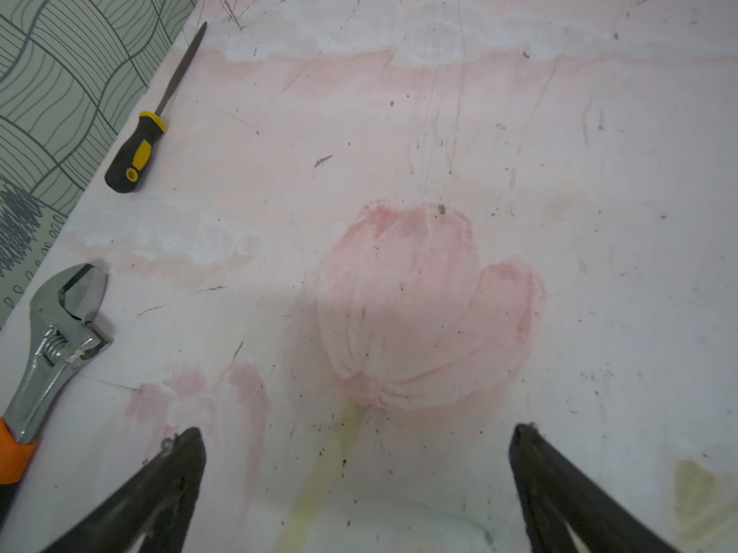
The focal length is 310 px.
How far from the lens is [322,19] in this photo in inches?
10.43

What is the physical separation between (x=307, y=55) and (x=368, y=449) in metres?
0.27

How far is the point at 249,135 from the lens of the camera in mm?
224

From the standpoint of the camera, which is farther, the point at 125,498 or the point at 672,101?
the point at 672,101

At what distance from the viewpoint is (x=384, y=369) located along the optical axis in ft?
0.50

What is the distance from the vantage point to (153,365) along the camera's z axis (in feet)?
0.55

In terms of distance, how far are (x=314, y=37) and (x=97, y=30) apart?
0.18m

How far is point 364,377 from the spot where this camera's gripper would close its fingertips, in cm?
5.6

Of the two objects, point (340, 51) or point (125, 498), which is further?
point (340, 51)

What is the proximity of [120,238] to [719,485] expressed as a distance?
0.33 metres

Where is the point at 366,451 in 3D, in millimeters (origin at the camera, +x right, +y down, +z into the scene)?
(-1, 74, 141)

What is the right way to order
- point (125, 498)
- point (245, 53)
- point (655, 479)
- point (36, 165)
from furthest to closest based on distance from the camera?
point (245, 53)
point (36, 165)
point (655, 479)
point (125, 498)

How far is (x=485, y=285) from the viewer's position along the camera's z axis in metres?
0.16

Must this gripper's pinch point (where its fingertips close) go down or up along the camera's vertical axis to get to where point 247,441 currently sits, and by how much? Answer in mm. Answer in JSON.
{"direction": "down", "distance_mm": 26}

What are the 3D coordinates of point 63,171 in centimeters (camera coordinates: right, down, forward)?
(-23.8, -7.7, 23.1)

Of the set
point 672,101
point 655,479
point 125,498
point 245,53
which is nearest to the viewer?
point 125,498

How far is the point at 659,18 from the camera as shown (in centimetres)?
21.2

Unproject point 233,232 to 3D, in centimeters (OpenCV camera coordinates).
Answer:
(-8.7, -2.7, 19.4)

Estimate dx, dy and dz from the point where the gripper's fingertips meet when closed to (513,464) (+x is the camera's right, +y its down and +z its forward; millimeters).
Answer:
(48, 6, 2)

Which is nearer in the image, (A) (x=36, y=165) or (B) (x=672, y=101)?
(B) (x=672, y=101)

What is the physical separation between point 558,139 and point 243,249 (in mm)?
200

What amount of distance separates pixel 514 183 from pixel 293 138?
14.8cm

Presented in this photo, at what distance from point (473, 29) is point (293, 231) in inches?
7.86

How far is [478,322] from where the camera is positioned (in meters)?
0.15

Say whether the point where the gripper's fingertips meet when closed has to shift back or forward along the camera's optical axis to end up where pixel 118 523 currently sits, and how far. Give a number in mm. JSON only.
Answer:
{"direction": "back", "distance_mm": 34}

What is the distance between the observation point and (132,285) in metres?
0.19

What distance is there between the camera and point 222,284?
18.1cm
